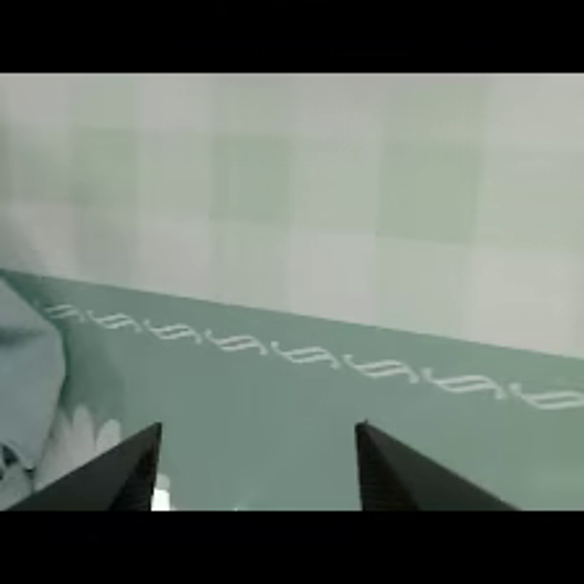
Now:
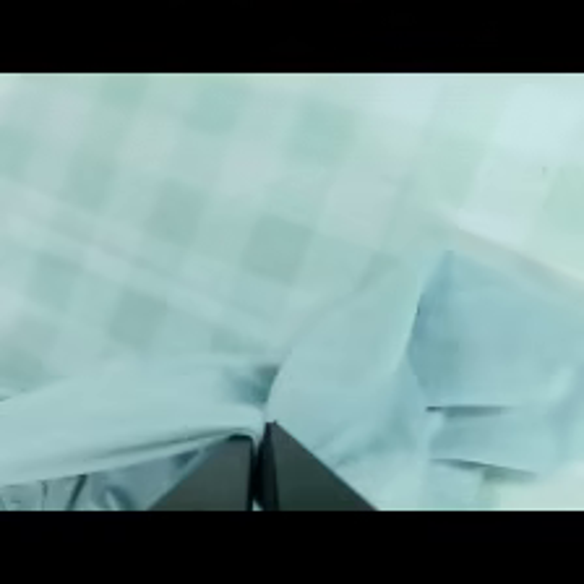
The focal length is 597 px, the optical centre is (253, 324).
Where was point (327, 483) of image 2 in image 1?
on the gripper
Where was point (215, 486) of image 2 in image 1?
on the gripper
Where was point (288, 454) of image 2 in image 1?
on the gripper
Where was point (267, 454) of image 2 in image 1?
on the gripper
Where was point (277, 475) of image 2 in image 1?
on the gripper
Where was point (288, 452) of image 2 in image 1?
on the gripper
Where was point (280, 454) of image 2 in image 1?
on the gripper
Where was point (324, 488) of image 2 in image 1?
on the gripper
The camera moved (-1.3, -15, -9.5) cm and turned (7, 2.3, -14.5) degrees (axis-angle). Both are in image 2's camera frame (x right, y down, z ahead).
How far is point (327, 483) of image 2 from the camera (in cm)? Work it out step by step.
Match in image 1: it moves with the camera, so can't triangulate
Depth by eye ≈ 14.4 cm
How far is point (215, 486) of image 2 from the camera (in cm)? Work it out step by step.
Match in image 1: it moves with the camera, so can't triangulate
Depth by eye ≈ 14.3 cm
